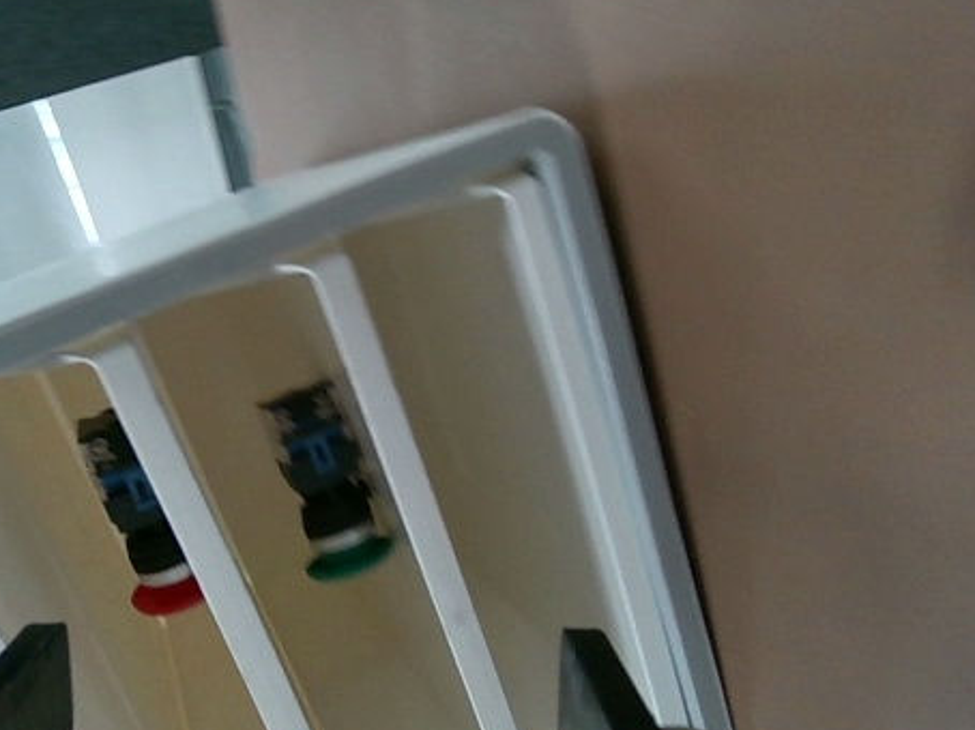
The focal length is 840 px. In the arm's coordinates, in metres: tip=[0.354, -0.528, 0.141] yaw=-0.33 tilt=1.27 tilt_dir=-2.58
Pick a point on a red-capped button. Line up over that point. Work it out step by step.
Red-capped button: pixel (142, 533)
Going straight down, the gripper lands at: (862, 389)
Offset right in the image: about -0.110 m
Offset up in the image: about -0.117 m
Image right, in the arm's axes = (cos(yaw), sin(yaw)) = (cos(-0.33), sin(-0.33)) = (0.946, -0.324)
Image up, in the arm's axes = (-sin(yaw), cos(yaw)) = (0.324, 0.946)
Move = offset right * image right + offset up * image up = -0.110 * (0.946, -0.324) + (-0.117) * (0.324, 0.946) = (-0.142, -0.075) m
Goal = tip + move = (0.354, -0.528) + (-0.142, -0.075) = (0.212, -0.603) m
Distance to move = sqrt((-0.142)^2 + (-0.075)^2) = 0.161 m
Lined up before the move (within 0.02 m)? 0.161 >= 0.02, so no
